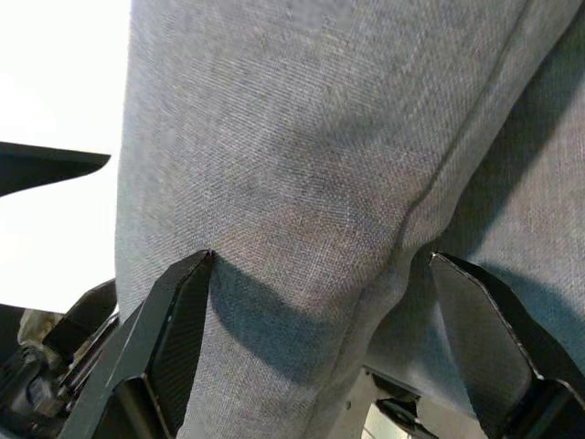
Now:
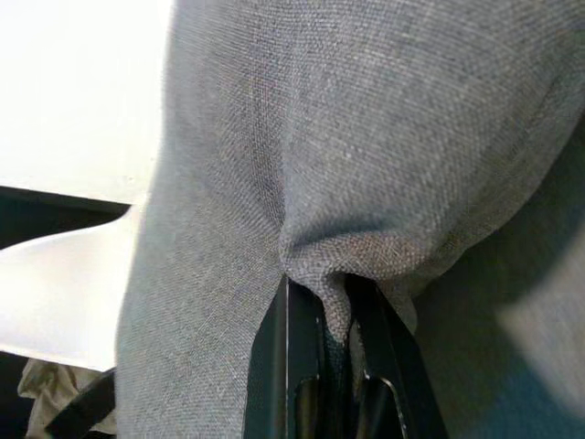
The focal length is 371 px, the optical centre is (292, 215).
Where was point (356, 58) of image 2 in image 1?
out of view
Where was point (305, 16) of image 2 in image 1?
out of view
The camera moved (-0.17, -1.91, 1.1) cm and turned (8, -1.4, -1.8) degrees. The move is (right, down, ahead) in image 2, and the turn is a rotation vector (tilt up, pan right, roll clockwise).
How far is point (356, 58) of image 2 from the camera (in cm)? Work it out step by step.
Same point in image 1: out of view, so can't triangulate
Depth ≈ 7.1 cm
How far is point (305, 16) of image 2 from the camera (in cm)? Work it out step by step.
Same point in image 1: out of view, so can't triangulate
Depth ≈ 8.1 cm
